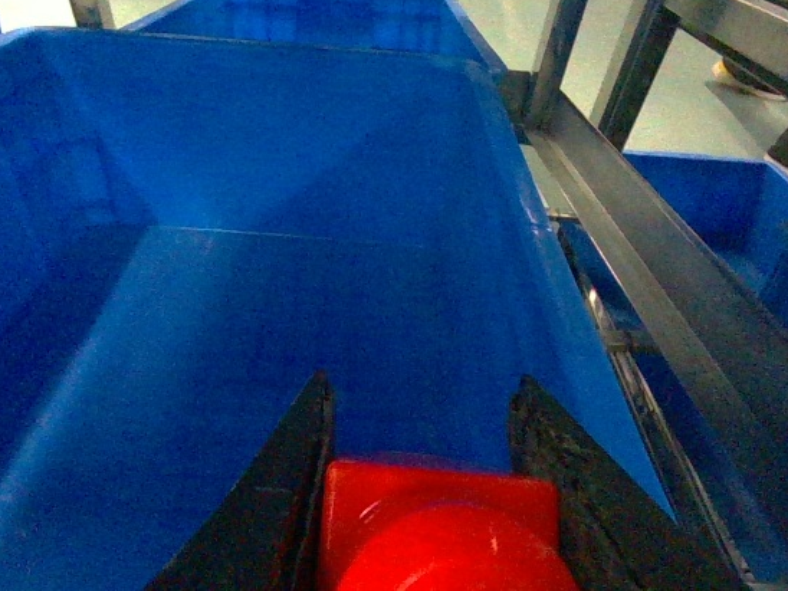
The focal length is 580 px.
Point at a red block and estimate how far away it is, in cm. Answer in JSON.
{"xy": [403, 527], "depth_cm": 6.6}
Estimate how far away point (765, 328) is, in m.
0.40
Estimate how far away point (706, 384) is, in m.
0.43
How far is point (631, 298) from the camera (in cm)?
52.4
